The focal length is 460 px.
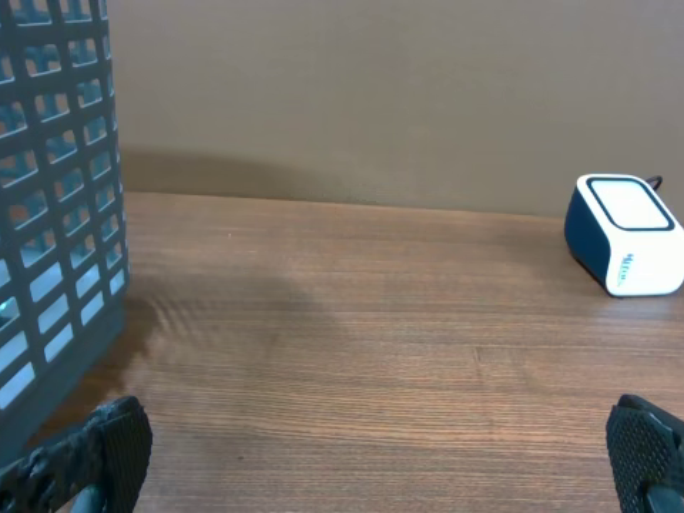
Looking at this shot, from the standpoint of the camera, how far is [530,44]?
0.511 metres

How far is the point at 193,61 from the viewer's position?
0.563m

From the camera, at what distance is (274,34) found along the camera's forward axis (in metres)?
0.537

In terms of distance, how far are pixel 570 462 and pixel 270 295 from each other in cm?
28.0

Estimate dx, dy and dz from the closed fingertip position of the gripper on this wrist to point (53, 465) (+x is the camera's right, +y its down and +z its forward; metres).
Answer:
(-0.051, -0.003, -0.022)

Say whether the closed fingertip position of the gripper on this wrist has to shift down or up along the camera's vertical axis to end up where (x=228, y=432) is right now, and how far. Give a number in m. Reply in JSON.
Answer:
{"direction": "down", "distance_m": 0.078}

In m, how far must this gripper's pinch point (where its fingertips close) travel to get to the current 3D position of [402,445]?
0.217

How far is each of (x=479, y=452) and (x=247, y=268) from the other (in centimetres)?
28.7

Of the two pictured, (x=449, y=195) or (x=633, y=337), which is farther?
(x=449, y=195)

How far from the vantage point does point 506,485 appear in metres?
0.266

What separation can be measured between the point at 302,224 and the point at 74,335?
0.983 feet

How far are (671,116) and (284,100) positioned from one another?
47.7cm

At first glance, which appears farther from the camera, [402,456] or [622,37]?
[622,37]

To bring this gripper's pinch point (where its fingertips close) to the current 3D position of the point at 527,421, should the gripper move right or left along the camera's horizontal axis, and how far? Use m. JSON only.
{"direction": "right", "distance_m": 0.121}

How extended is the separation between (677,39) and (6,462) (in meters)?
0.707

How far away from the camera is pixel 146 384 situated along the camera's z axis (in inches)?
13.34

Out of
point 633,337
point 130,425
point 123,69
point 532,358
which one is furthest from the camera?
point 123,69

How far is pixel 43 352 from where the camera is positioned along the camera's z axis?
0.925 feet

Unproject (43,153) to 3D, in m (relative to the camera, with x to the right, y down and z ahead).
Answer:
(-0.156, -0.054, 0.256)

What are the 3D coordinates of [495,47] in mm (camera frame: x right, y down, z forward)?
(177, -240, 517)

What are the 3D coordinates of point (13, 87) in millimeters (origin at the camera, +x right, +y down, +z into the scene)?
(-155, -80, 233)

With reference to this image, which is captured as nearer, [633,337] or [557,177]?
[633,337]

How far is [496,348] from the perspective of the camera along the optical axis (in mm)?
374

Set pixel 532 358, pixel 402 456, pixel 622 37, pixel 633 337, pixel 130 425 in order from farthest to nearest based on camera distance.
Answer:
pixel 622 37, pixel 633 337, pixel 532 358, pixel 402 456, pixel 130 425

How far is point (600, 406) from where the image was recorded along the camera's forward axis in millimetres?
318

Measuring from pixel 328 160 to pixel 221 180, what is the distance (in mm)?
148

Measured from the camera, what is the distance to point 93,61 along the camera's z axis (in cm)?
29.3
